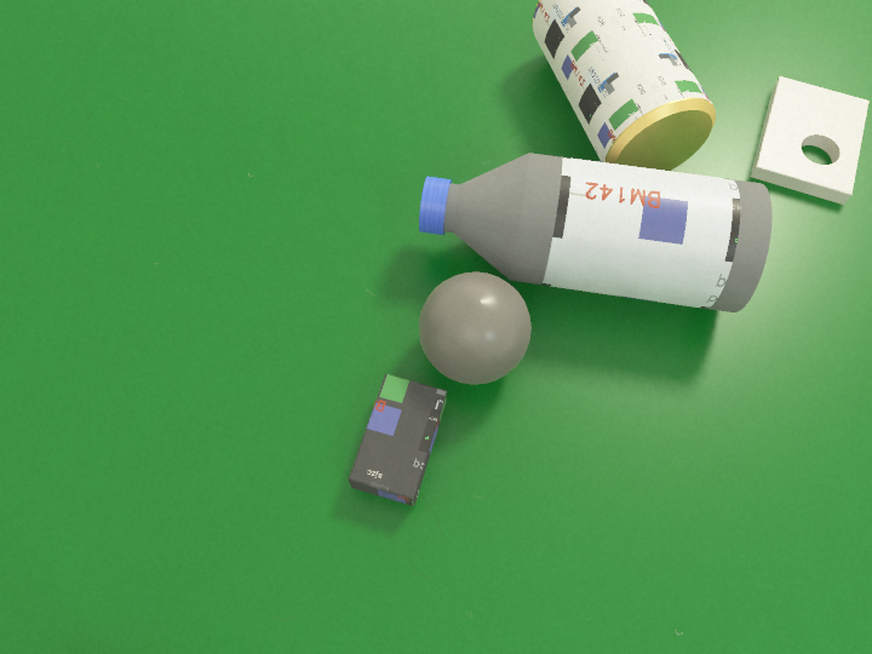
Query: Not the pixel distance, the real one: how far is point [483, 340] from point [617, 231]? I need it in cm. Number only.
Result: 8.5
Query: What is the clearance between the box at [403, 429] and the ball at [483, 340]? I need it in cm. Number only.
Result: 0.6
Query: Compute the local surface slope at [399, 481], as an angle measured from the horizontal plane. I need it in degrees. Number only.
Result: 0
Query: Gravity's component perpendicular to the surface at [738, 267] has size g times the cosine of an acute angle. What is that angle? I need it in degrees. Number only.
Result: 50
